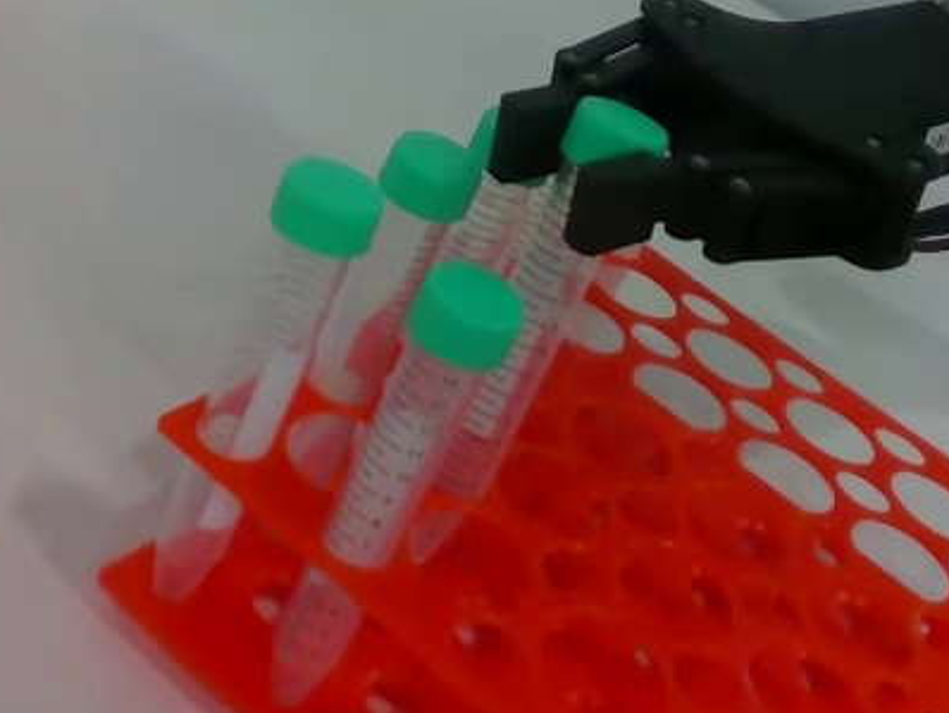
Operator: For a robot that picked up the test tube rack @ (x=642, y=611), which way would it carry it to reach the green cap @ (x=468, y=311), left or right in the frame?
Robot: left
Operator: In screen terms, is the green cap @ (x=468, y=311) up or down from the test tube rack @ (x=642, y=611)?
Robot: up
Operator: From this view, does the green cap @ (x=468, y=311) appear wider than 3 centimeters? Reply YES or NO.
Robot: NO
